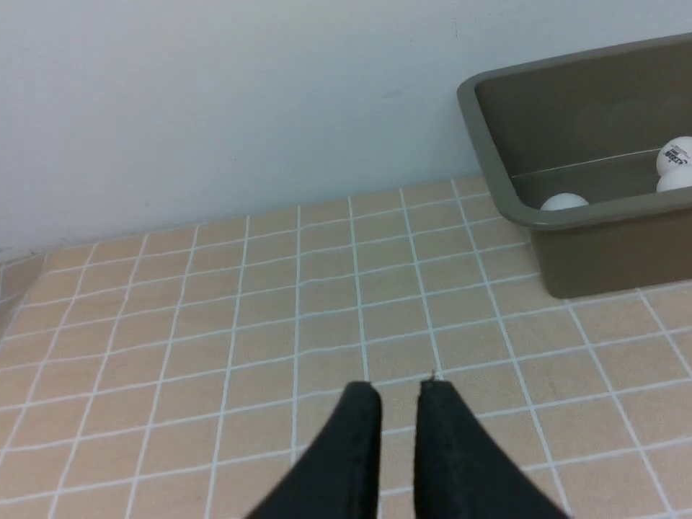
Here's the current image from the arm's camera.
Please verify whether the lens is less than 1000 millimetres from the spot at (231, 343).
Yes
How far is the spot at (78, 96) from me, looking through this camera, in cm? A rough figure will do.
Roughly 56 centimetres
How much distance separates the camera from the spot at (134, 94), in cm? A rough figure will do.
Roughly 55 centimetres
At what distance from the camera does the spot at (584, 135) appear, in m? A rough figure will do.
Roughly 0.54 metres
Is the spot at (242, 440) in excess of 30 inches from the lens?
No
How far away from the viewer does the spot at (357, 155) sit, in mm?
Roughly 590 millimetres
